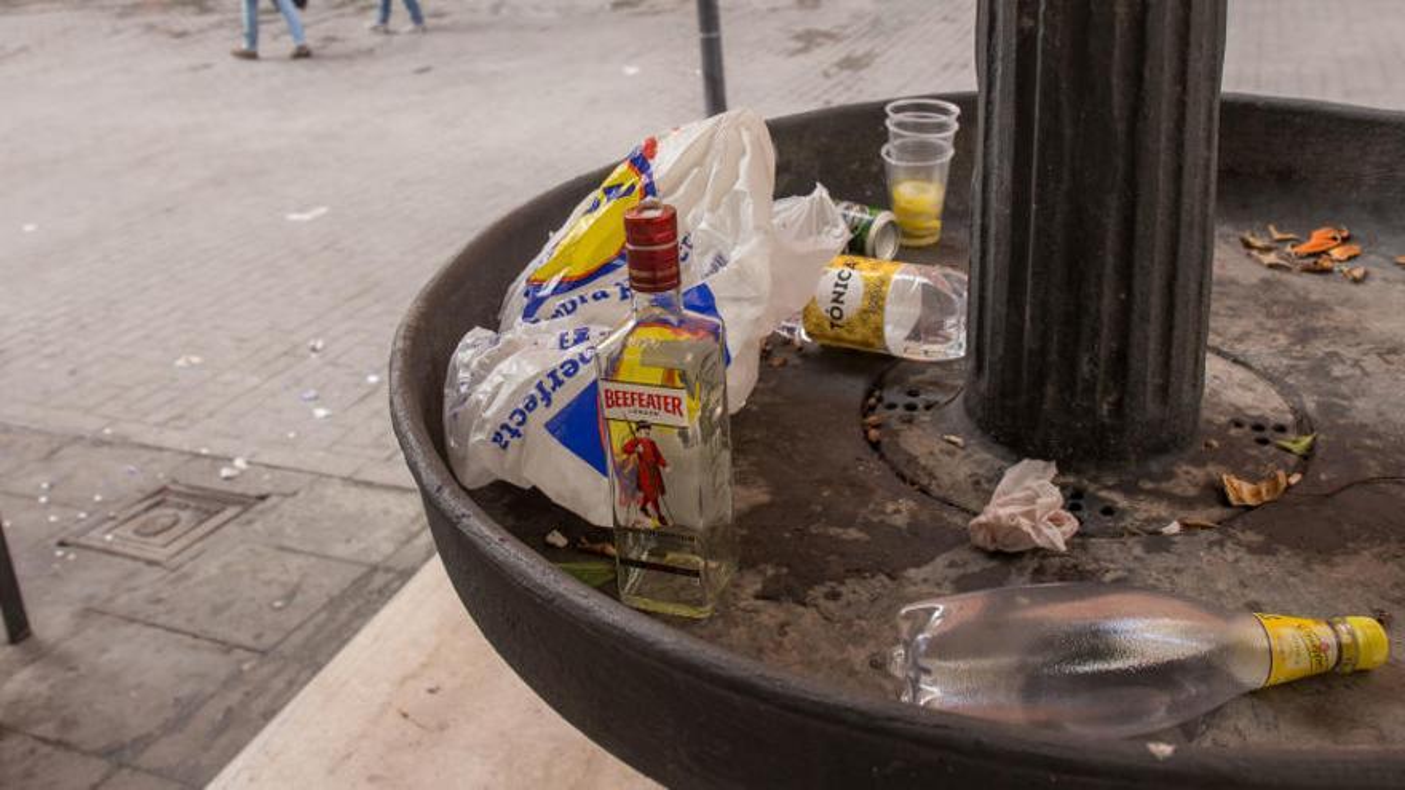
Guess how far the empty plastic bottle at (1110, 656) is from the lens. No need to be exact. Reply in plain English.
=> The camera is separated from the empty plastic bottle at (1110, 656) by 4 ft.
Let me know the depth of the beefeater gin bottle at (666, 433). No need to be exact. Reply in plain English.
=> The range from the camera to the beefeater gin bottle at (666, 433) is 4 ft.
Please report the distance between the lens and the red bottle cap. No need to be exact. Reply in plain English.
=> From the lens, the red bottle cap is about 4 ft away.
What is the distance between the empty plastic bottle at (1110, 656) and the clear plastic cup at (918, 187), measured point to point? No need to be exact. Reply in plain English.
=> The empty plastic bottle at (1110, 656) and the clear plastic cup at (918, 187) are 2 ft apart.
